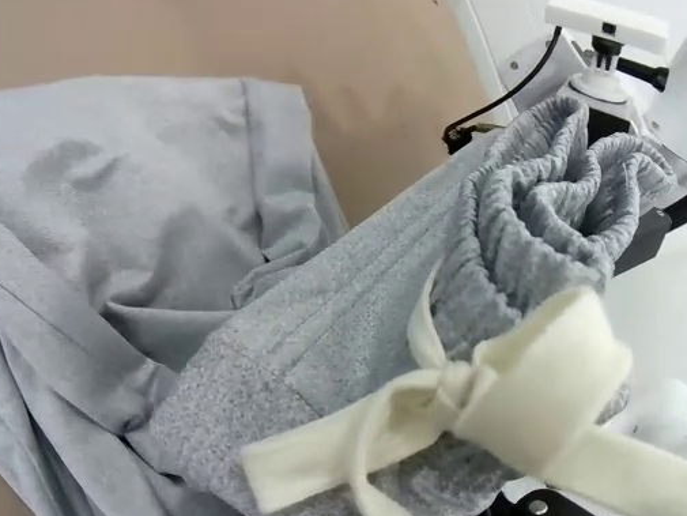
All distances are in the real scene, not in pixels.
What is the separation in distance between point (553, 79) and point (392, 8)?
270mm

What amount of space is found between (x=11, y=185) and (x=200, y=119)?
125 mm

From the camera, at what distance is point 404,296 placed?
10.8cm

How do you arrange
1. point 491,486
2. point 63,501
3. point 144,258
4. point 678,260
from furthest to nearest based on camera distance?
point 678,260, point 144,258, point 63,501, point 491,486

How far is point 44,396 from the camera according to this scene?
0.613ft

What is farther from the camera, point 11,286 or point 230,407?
point 11,286

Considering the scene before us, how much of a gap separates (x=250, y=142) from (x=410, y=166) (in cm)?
19.9

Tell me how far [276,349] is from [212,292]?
7.07 inches

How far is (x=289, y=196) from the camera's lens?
1.078 feet

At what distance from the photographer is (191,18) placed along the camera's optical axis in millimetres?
284

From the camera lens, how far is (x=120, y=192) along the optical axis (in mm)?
236

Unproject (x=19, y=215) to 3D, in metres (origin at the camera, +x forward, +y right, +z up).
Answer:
(0.191, -0.149, 0.021)

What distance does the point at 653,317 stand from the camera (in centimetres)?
154.2

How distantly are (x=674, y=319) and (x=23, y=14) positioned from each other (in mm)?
1918

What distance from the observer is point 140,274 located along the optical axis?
9.40 inches

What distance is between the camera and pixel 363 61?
0.43 meters

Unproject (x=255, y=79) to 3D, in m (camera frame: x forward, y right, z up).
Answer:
(0.323, -0.062, 0.124)

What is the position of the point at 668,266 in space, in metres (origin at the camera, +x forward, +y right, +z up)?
(1.438, 1.119, -0.019)

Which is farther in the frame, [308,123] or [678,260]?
[678,260]

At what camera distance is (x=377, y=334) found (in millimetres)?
104

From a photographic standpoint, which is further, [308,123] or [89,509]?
[308,123]

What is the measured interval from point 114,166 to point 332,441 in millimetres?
207

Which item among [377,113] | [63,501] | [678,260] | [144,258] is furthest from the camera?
[678,260]
